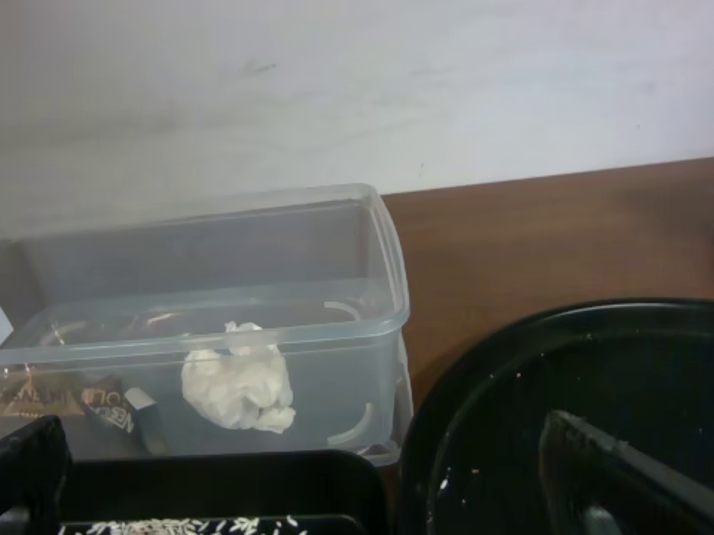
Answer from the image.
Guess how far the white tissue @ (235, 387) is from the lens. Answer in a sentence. The camera is 0.268 meters from the white tissue @ (235, 387).
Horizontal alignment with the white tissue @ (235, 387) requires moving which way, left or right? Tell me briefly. Going by the photo, left.
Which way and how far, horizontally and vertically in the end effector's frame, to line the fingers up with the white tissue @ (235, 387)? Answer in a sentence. The alignment correction needed for the white tissue @ (235, 387) in the gripper frame is 0.039 meters to the left and 0.105 meters down.
